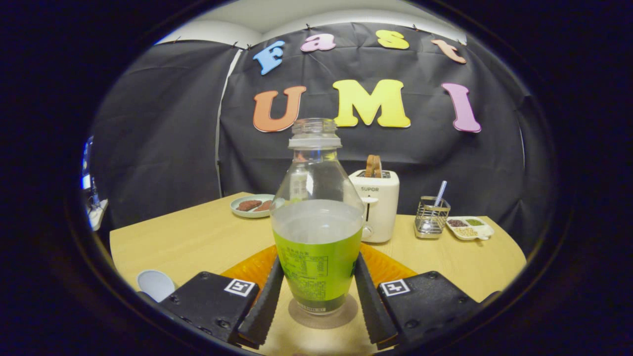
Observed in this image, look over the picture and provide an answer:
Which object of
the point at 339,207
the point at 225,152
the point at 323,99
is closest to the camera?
the point at 339,207

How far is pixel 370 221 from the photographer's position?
1.026ft

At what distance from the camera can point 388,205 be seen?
0.989 feet

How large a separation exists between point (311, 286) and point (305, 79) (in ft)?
2.91

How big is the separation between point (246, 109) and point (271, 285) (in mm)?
976

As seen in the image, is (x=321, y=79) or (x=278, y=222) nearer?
(x=278, y=222)

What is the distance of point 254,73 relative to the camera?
728mm

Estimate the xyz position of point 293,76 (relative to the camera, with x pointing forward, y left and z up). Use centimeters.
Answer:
(66.3, 14.5, 64.3)

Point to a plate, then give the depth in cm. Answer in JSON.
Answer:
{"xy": [247, 214], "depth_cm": 44.7}

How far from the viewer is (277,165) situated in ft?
2.44

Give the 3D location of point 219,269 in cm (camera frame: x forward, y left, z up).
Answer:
(20.3, 19.0, -19.0)

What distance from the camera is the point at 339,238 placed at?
0.290 ft

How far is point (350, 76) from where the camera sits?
59.1 cm

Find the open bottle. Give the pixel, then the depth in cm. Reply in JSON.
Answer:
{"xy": [317, 217], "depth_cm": 8.9}

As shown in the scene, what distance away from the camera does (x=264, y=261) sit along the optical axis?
104mm

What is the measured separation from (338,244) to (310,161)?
0.06 metres

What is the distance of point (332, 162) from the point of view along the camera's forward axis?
100mm

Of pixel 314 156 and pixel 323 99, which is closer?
pixel 314 156

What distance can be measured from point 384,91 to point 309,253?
29.17 inches

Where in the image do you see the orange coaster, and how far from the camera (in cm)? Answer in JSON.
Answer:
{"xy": [252, 269], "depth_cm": 8.8}

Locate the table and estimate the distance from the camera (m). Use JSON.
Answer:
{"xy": [198, 237], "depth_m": 0.292}
